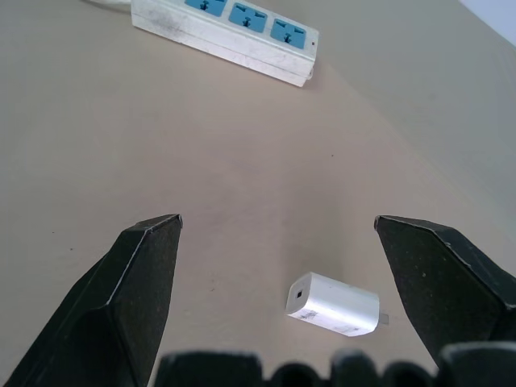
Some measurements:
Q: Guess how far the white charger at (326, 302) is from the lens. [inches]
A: 7.8in
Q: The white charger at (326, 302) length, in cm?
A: 6.0cm
